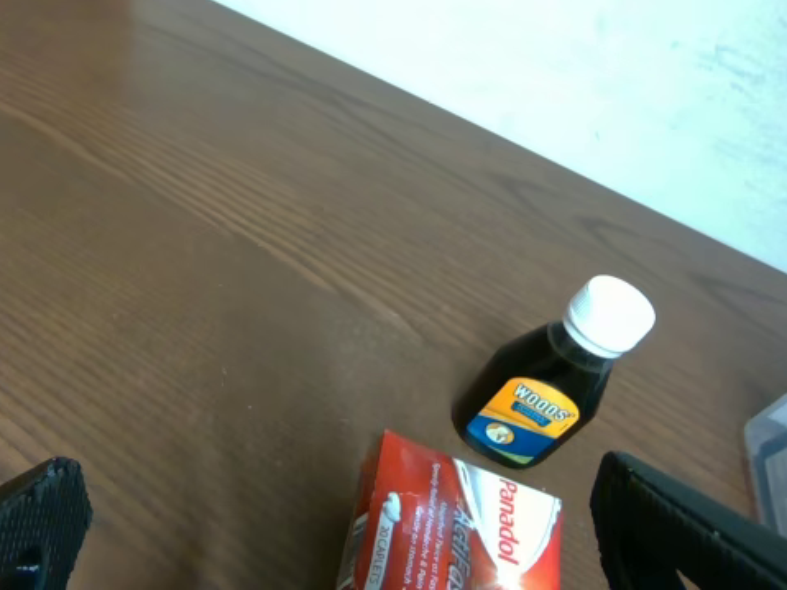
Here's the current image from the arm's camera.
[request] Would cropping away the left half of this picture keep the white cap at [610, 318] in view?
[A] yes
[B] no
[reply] [A]
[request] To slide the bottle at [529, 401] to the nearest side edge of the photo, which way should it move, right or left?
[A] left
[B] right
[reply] [B]
